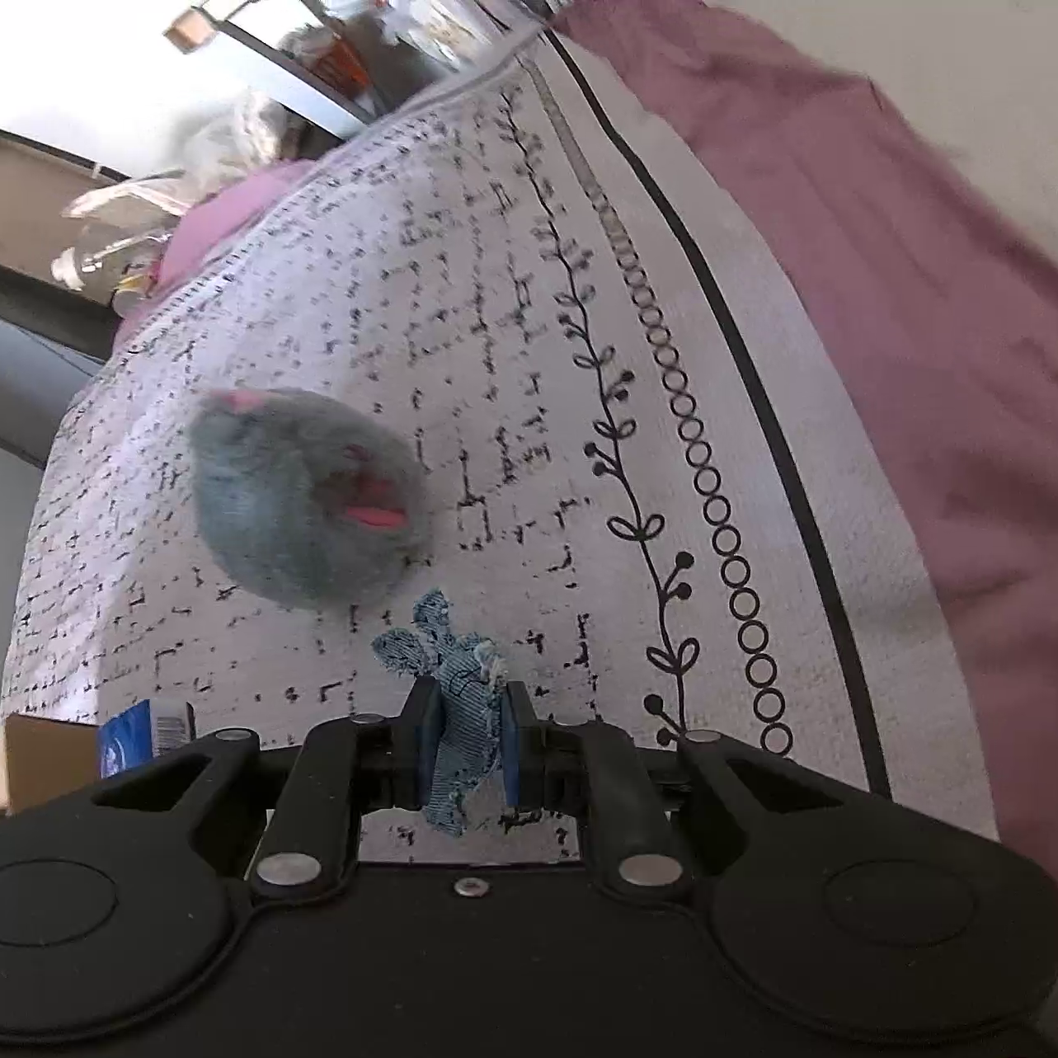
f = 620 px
<question>If you covered the half of the photo that doesn't show the fluffy grey-blue toy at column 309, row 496, which half would stay visible, right or left?</question>
<answer>left</answer>
<question>If someone blew on the fluffy grey-blue toy from the side facing the middle of the photo, which way would it drift in the image, left or right?</question>
<answer>left</answer>
